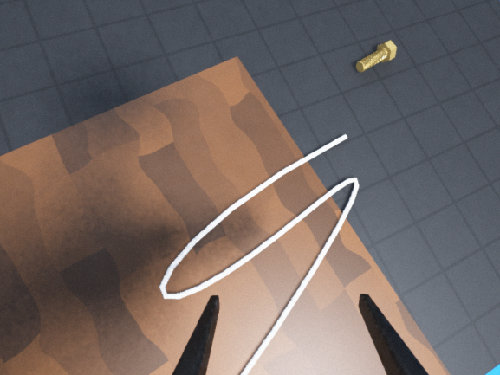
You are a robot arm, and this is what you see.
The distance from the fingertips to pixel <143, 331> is 15.5 cm.
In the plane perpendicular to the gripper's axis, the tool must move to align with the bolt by 11.4 cm to the right and 13.1 cm up.
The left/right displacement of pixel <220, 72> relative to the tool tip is 5.7 cm to the left.
